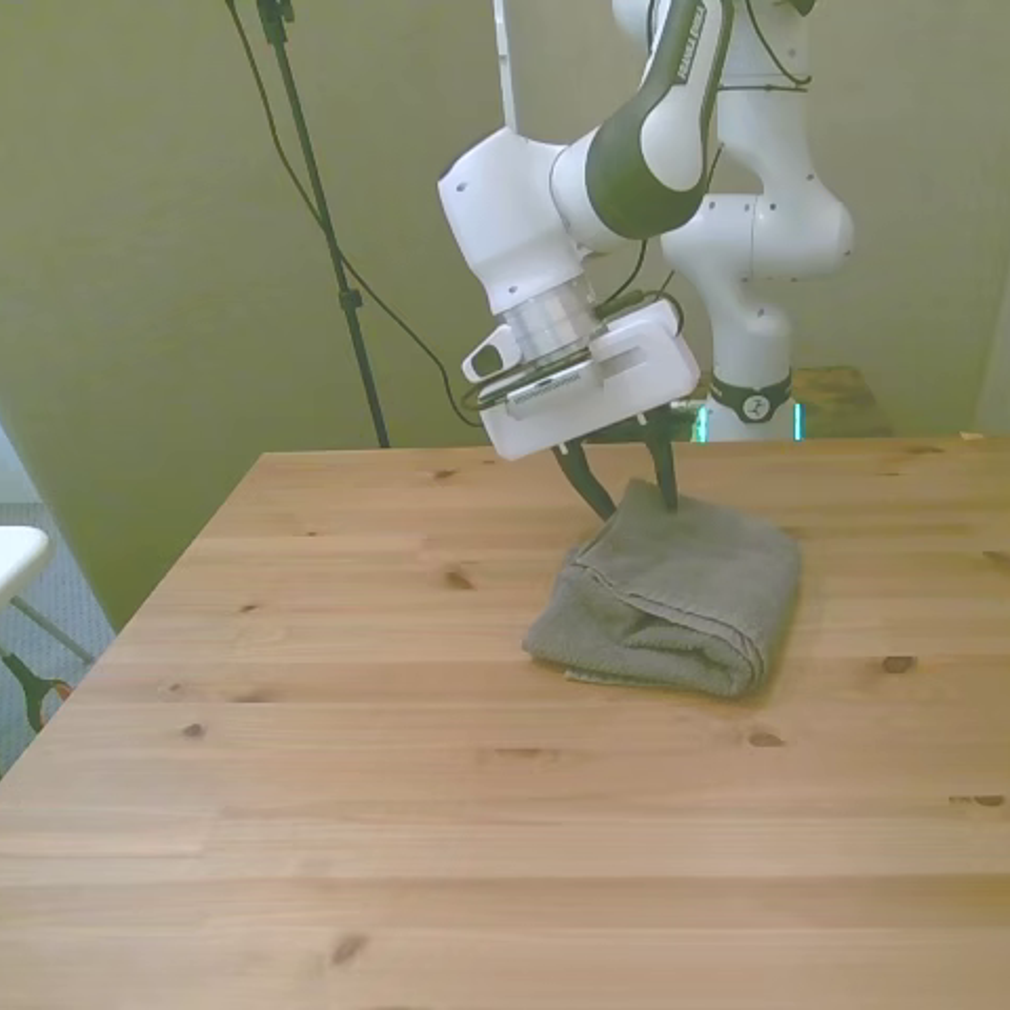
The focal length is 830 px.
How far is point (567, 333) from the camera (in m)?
0.680
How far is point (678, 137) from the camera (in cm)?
63.1
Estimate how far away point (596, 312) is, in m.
0.698
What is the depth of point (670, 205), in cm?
63.8
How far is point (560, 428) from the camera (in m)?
0.739
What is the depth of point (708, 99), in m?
0.667
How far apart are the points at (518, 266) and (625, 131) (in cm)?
13.1
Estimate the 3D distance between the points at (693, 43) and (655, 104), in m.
0.080
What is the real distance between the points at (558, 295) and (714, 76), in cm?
21.9
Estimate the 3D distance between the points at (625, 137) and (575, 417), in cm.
23.1
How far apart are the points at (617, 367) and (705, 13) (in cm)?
29.5
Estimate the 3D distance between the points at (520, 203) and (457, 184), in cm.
5.0
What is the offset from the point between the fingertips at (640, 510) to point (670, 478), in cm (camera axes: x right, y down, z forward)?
2.6, -2.9, -2.7
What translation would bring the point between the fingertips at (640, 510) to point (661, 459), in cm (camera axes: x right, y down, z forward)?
1.8, -4.5, -4.0
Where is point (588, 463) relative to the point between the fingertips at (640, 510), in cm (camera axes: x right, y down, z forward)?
-4.9, -4.3, -0.2
